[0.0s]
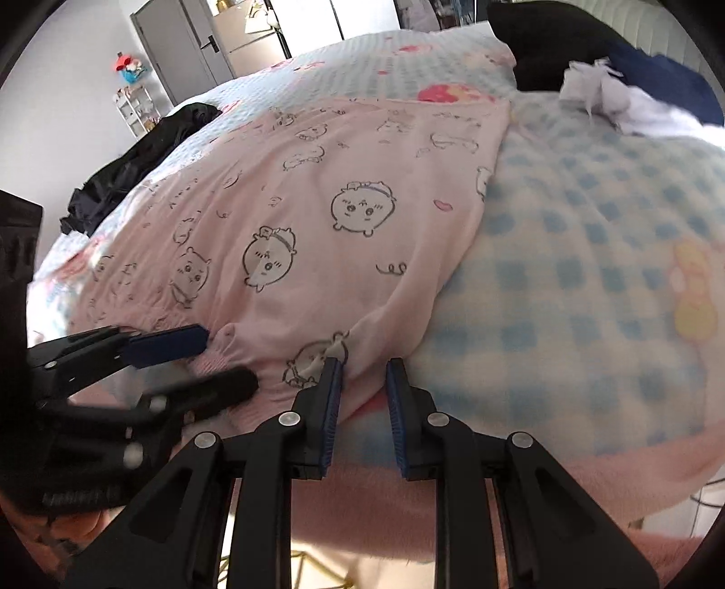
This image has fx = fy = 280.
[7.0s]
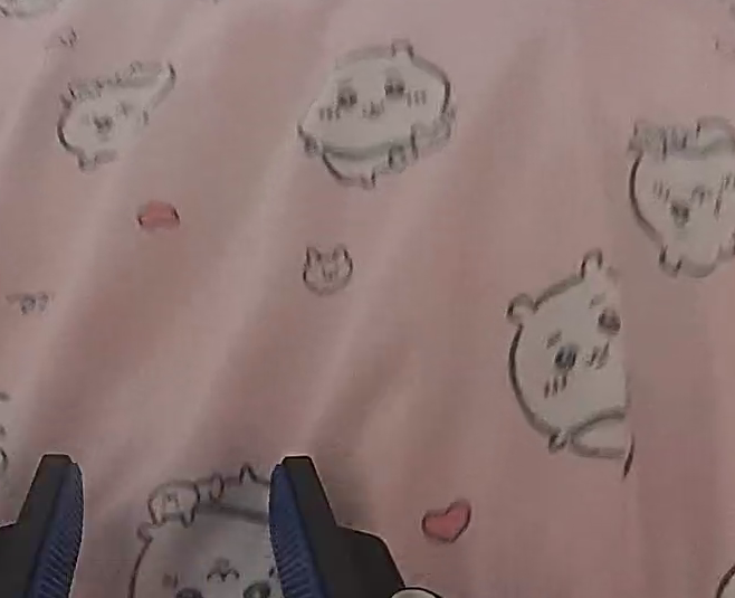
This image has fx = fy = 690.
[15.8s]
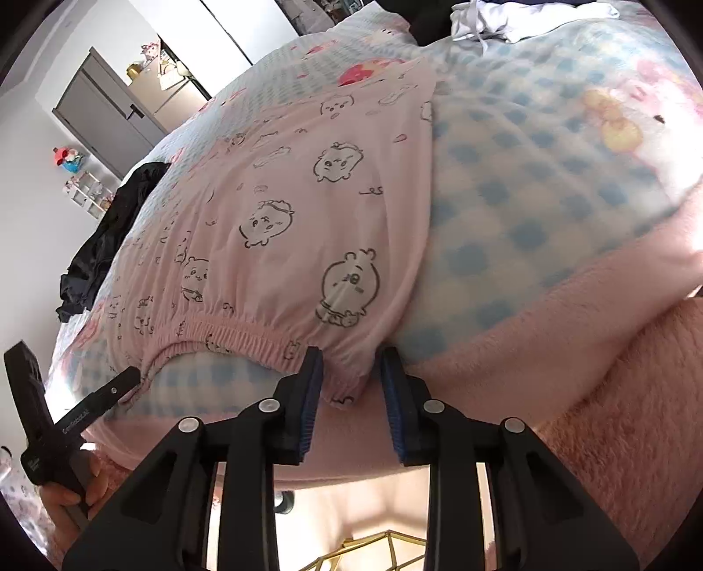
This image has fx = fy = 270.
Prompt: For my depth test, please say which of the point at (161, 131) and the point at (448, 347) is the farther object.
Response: That's the point at (161, 131).

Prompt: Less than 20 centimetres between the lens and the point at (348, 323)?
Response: yes

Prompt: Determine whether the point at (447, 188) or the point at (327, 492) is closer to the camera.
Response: The point at (447, 188), I think.

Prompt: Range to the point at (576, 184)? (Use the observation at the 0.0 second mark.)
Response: That's 12.3 centimetres.

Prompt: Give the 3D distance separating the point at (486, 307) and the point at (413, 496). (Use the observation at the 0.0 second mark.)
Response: Just about 7.5 centimetres.

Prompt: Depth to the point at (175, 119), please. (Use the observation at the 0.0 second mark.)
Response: The camera is 60.1 centimetres from the point at (175, 119).

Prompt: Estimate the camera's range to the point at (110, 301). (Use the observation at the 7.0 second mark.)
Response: That's 14.5 centimetres.

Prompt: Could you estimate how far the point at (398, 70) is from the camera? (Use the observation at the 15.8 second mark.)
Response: Estimated at 24.1 centimetres.

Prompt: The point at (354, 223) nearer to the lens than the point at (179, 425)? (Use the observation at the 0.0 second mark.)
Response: no

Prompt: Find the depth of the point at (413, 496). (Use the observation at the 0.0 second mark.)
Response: Approximately 7.4 centimetres.

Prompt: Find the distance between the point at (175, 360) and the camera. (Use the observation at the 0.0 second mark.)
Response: Its depth is about 12.7 centimetres.

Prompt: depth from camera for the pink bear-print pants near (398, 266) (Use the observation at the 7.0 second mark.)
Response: Estimated at 14.5 centimetres.

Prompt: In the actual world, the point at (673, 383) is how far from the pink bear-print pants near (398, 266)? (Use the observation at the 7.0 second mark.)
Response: Just about 6.3 centimetres.

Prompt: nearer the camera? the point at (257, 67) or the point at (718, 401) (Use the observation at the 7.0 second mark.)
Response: The point at (718, 401) is the nearer one.

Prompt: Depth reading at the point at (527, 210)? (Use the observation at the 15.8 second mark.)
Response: The camera is 10.0 centimetres from the point at (527, 210).

